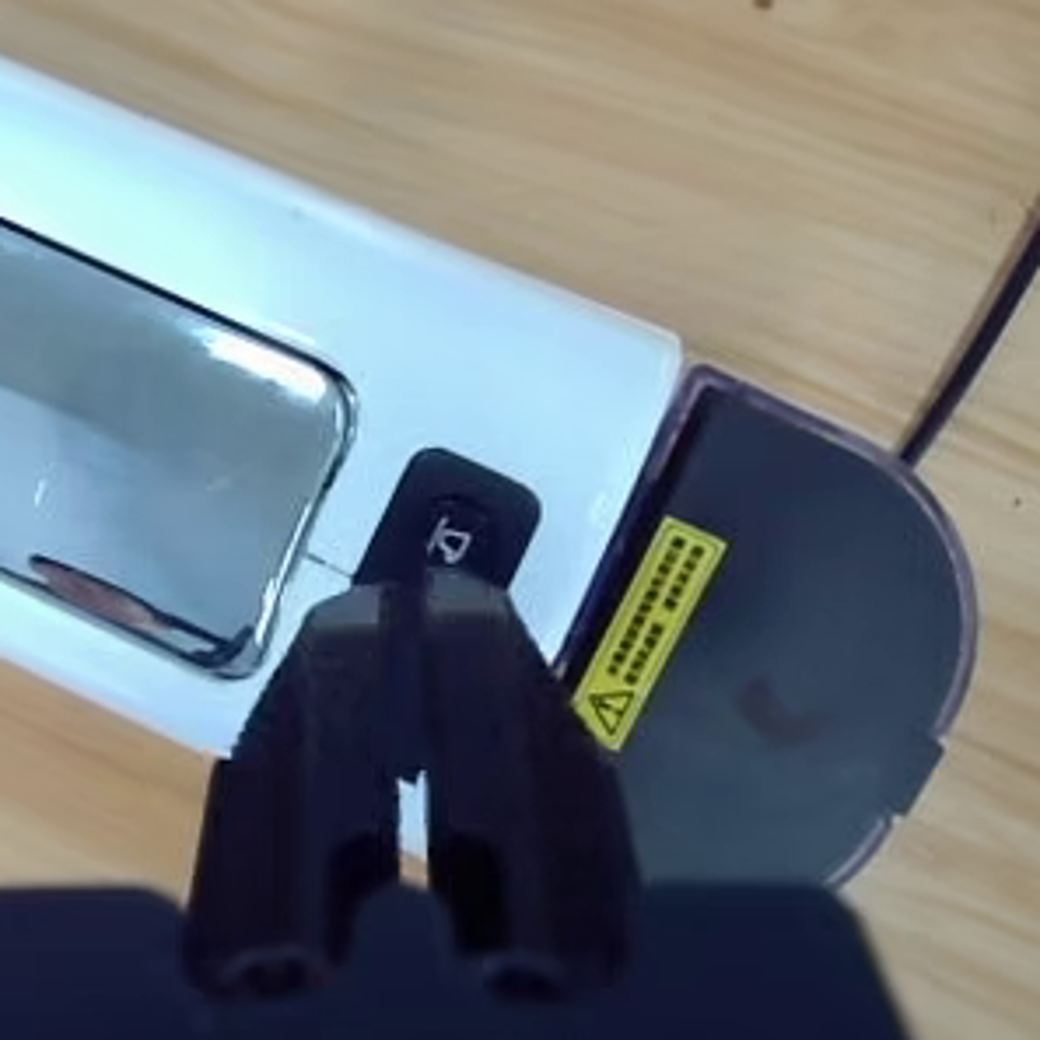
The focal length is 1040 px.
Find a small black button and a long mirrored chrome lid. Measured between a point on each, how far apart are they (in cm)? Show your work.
Small black button: at (460, 516), depth ≈ 14.5 cm
Long mirrored chrome lid: at (8, 400), depth ≈ 15.6 cm
Gap in the image plane ≈ 7.0 cm
Depth gap = 15.6 − 14.5 = 1.1 cm
Straight-line distance = √(gap in the image plane² + depth gap²) = √(7.0² + 1.1²) = 7.1 cm
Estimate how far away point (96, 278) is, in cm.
15.4
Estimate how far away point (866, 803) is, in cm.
19.4
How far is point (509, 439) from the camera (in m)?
0.15
